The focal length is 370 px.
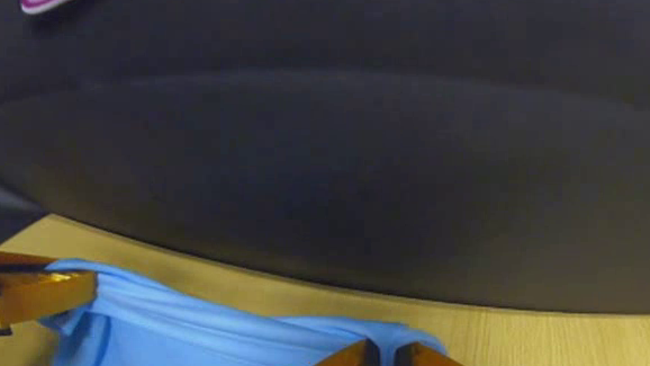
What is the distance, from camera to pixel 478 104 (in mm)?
149

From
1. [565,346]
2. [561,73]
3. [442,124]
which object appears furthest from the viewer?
[565,346]

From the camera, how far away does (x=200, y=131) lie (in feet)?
0.715

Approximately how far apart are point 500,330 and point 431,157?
0.738 feet

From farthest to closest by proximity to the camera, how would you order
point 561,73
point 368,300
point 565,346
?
point 368,300, point 565,346, point 561,73

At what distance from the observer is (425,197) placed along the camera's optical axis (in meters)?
0.204

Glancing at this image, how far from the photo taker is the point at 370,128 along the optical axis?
0.589 feet

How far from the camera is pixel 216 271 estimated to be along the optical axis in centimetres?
40.1

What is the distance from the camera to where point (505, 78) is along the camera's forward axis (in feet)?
0.440

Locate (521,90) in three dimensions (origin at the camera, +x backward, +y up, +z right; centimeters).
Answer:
(-13.6, 4.8, 8.4)

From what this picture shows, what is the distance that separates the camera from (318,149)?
20.0 cm

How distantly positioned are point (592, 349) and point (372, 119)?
12.09 inches

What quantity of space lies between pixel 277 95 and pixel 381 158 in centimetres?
6.8

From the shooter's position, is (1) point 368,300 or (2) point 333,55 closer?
(2) point 333,55

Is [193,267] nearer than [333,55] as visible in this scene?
No

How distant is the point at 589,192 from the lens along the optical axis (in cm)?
16.0

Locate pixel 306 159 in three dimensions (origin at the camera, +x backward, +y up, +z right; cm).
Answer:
(-20.8, 1.6, -1.1)

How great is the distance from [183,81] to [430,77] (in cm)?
13.6

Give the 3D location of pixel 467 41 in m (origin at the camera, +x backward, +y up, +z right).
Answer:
(-0.128, 0.067, 0.055)

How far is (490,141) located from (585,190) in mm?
68

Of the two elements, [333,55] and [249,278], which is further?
[249,278]

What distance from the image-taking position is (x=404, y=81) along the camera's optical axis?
15.3cm

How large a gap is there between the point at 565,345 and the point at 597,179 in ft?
0.681
